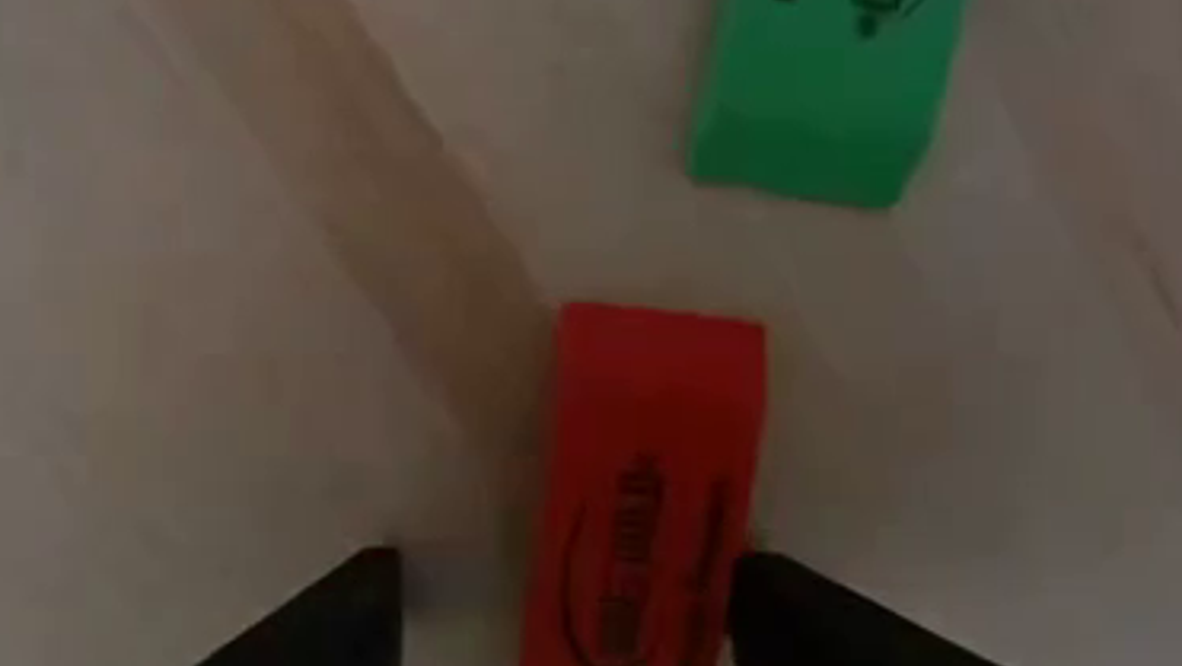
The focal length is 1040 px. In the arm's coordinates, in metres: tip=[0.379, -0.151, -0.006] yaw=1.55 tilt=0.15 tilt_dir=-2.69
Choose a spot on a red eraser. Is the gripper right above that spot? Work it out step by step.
Red eraser: at (645, 594)
Going straight down, the gripper lands at: (589, 606)
Offset right in the image ≈ 0.006 m
Offset up in the image ≈ 0.004 m
Image right, in the arm's axes = (cos(yaw), sin(yaw)) = (cos(1.55), sin(1.55)) = (0.021, 1.000)
Image up, in the arm's axes = (-sin(yaw), cos(yaw)) = (-1.000, 0.021)
Move = offset right × image right + offset up × image up = 0.006 × (0.021, 1.000) + 0.004 × (-1.000, 0.021) = (-0.004, 0.006) m
Target = tip + move = (0.379, -0.151) + (-0.004, 0.006) = (0.375, -0.145) m
Length of the move = √((-0.004)² + 0.006²) = 0.007 m
Lined up (within 0.02 m)? 0.007 < 0.02, so yes
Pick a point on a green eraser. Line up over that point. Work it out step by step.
Green eraser: at (833, 20)
Going straight down, the gripper lands at: (589, 606)
Offset right in the image ≈ 0.020 m
Offset up in the image ≈ 0.056 m
Image right, in the arm's axes = (cos(yaw), sin(yaw)) = (cos(1.55), sin(1.55)) = (0.021, 1.000)
Image up, in the arm's axes = (-sin(yaw), cos(yaw)) = (-1.000, 0.021)
Move = offset right × image right + offset up × image up = 0.020 × (0.021, 1.000) + 0.056 × (-1.000, 0.021) = (-0.056, 0.021) m
Target = tip + move = (0.379, -0.151) + (-0.056, 0.021) = (0.323, -0.130) m
Length of the move = √((-0.056)² + 0.021²) = 0.060 m
Lined up to begin with (within 0.02 m)? 0.060 ≥ 0.02, so no
